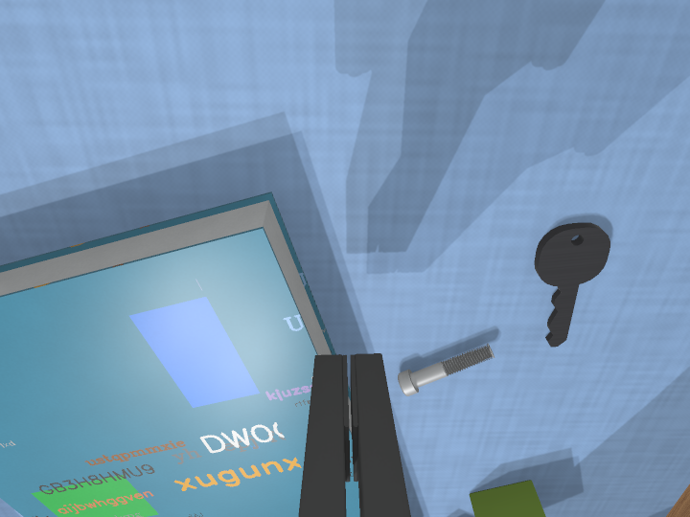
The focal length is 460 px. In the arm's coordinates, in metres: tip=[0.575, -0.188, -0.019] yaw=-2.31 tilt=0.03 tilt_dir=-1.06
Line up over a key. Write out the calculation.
Key: at (569, 269)
Going straight down, the gripper lands at: (345, 306)
Error right in the image ≈ 0.074 m
Error up in the image ≈ 0.015 m
Image right, in the arm's axes = (cos(yaw), sin(yaw)) = (cos(-2.31), sin(-2.31)) = (-0.674, -0.739)
Image up, in the arm's axes = (-sin(yaw), cos(yaw)) = (0.739, -0.674)
Move = error right · image right + error up · image up = 0.074 · (-0.674, -0.739) + 0.015 · (0.739, -0.674) = (-0.039, -0.065) m
New position = tip + move = (0.575, -0.188) + (-0.039, -0.065) = (0.536, -0.253) m
Distance to move = √((-0.039)² + (-0.065)²) = 0.076 m
Lined up to begin with (within 0.02 m)? 0.076 ≥ 0.02, so no
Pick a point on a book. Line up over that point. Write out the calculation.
Book: at (161, 371)
Going straight down, the gripper lands at: (345, 306)
Error right in the image ≈ -0.059 m
Error up in the image ≈ -0.006 m
Image right, in the arm's axes = (cos(yaw), sin(yaw)) = (cos(-2.31), sin(-2.31)) = (-0.674, -0.739)
Image up, in the arm's axes = (-sin(yaw), cos(yaw)) = (0.739, -0.674)
Move = error right · image right + error up · image up = -0.059 · (-0.674, -0.739) + (-0.006) · (0.739, -0.674) = (0.035, 0.048) m
New position = tip + move = (0.575, -0.188) + (0.035, 0.048) = (0.610, -0.140) m
Distance to move = √(0.035² + 0.048²) = 0.059 m
Lined up to begin with (within 0.02 m)? 0.059 ≥ 0.02, so no
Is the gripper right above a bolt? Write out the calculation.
Bolt: at (442, 370)
Going straight down, the gripper lands at: (345, 306)
Error right in the image ≈ 0.036 m
Error up in the image ≈ -0.027 m
Image right, in the arm's axes = (cos(yaw), sin(yaw)) = (cos(-2.31), sin(-2.31)) = (-0.674, -0.739)
Image up, in the arm's axes = (-sin(yaw), cos(yaw)) = (0.739, -0.674)
Move = error right · image right + error up · image up = 0.036 · (-0.674, -0.739) + (-0.027) · (0.739, -0.674) = (-0.044, -0.008) m
New position = tip + move = (0.575, -0.188) + (-0.044, -0.008) = (0.531, -0.196) m
Distance to move = √((-0.044)² + (-0.008)²) = 0.045 m
Lined up (within 0.02 m)? 0.045 ≥ 0.02, so no
